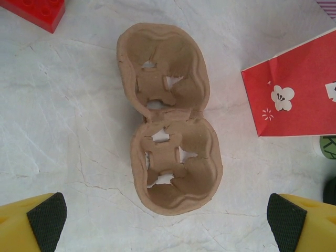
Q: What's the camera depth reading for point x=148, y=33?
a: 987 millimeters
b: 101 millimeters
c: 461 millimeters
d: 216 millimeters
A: d
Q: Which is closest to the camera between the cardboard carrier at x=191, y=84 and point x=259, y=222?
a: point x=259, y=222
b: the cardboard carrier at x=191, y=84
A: b
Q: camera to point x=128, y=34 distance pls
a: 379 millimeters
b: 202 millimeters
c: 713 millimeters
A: b
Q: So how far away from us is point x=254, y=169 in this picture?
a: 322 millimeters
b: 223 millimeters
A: a
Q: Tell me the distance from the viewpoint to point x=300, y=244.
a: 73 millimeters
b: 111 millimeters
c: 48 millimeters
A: a
